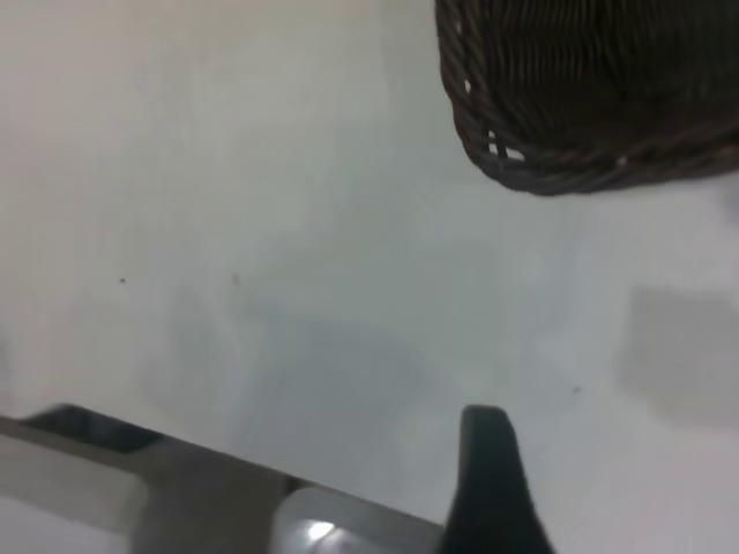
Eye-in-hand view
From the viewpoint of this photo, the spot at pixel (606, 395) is 31.1 centimeters away.
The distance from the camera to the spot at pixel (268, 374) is 39.0 centimeters.
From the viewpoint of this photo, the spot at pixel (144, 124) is 41.3 centimeters away.
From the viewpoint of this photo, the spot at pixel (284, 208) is 37.7 centimeters away.
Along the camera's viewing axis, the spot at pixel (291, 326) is 38.1 centimeters out.
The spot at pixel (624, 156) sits 21.9 centimeters from the camera.
